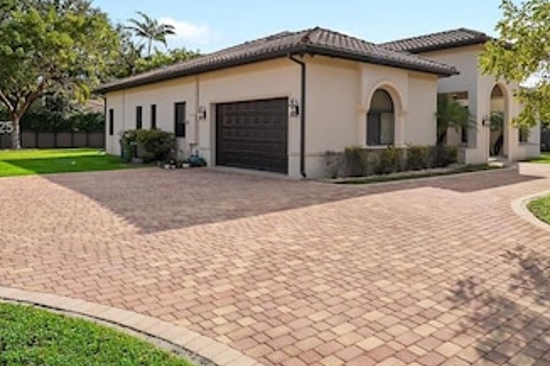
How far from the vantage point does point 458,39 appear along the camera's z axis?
17538 millimetres

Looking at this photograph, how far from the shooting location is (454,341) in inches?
154

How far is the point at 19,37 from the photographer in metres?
26.5

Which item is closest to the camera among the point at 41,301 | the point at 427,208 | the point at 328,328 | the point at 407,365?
the point at 407,365

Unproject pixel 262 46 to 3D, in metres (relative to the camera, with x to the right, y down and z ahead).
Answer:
(-0.38, -5.02, 16.79)

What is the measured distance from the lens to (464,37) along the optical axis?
57.3ft

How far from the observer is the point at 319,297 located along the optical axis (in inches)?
195

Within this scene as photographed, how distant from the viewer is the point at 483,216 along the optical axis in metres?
8.38

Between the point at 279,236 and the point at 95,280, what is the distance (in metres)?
2.65

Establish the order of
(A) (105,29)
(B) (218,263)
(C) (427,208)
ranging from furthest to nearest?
(A) (105,29) → (C) (427,208) → (B) (218,263)

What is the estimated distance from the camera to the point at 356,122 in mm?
14457

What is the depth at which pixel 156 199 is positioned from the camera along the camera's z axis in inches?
431

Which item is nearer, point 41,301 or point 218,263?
point 41,301

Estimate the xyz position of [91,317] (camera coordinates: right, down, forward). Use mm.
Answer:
(-1606, 1185, 4681)

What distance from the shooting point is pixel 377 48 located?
16069mm

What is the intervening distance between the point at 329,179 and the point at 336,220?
17.4ft

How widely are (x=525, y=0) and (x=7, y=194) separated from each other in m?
12.0

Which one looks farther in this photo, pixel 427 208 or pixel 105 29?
pixel 105 29

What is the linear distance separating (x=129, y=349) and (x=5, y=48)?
2663 centimetres

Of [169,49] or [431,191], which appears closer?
[431,191]

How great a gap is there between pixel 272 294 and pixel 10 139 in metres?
32.4

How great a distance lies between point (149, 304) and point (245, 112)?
1200 centimetres

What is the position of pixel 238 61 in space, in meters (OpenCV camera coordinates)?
(-1.06, -3.85, 14.60)
